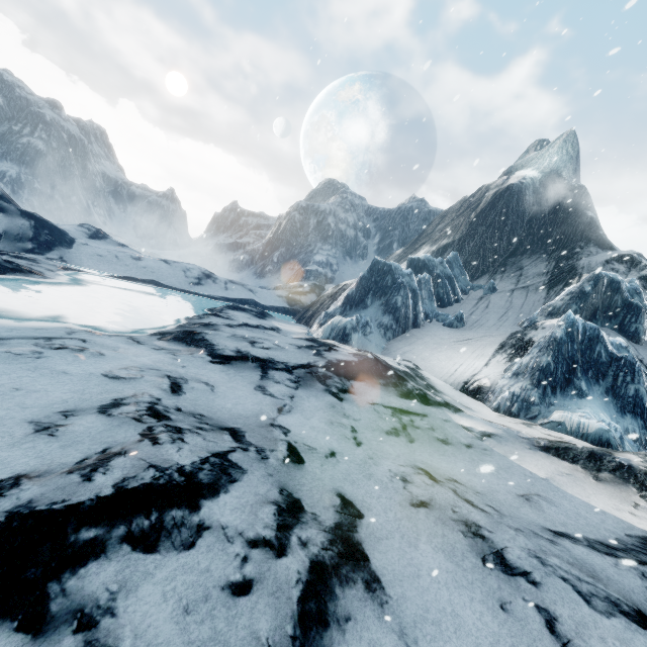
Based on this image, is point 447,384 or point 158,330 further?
point 447,384

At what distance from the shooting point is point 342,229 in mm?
71938

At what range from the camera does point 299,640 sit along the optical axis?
3025 millimetres

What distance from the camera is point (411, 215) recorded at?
245ft

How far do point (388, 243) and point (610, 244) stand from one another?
44049mm

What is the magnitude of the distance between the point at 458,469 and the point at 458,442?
1.68 metres

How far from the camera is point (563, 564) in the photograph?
506 cm

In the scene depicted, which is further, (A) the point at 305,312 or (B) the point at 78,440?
(A) the point at 305,312

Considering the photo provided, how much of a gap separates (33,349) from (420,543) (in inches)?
367

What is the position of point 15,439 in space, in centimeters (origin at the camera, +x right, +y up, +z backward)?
(-422, -159, -444)

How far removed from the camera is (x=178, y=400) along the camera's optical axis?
23.4 feet

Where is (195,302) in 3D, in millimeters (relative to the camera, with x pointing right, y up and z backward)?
(-11896, 1928, -30094)

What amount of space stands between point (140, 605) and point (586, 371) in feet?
67.1

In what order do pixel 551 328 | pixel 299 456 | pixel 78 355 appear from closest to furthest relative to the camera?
1. pixel 299 456
2. pixel 78 355
3. pixel 551 328

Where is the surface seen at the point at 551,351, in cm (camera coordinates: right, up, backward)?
(1205, -147, -1709)

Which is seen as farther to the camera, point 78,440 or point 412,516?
point 412,516

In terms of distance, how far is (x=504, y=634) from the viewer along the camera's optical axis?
3838 mm

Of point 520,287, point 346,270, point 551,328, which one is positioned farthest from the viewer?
point 346,270

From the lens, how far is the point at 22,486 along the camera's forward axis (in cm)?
359

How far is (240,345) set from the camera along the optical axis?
12758 mm

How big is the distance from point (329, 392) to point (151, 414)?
5647 millimetres

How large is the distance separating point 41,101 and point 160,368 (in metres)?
101

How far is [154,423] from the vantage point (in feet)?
18.3
